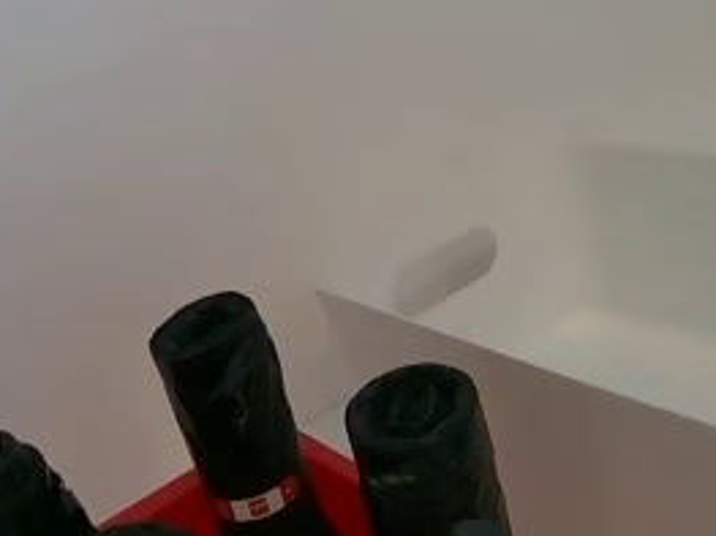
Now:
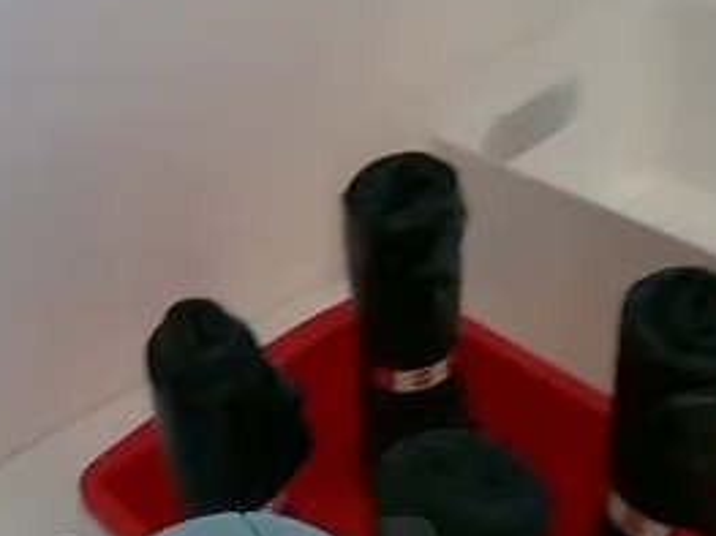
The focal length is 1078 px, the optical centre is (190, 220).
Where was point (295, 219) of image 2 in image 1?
hidden
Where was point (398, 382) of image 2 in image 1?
[236, 512]
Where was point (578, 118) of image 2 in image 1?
[500, 266]
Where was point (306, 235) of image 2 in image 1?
hidden
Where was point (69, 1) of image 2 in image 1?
out of view
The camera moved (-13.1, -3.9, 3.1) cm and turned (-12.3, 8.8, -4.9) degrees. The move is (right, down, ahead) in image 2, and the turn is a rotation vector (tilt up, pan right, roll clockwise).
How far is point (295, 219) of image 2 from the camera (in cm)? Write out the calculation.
Match in image 1: hidden, so can't triangulate
Depth: about 57.9 cm
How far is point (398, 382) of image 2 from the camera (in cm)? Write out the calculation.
Match in image 1: (236, 512)
Lens distortion: small
With the camera's turn undone = (236, 512) rotated by (12.3, -8.8, 4.9) degrees = (56, 270)
Shift in x = 56 - 398 = -342 px
Pixels from centre = 56 - 190 = -134 px
Depth = (focal length * move right - pixels from centre * move ahead) / shift = (1078 * (-13.1) - (-134) * 3.1) / (-342) = (-14121.8 - (-415.4)) / (-342) = -13706.4 / (-342) = 40.1 cm
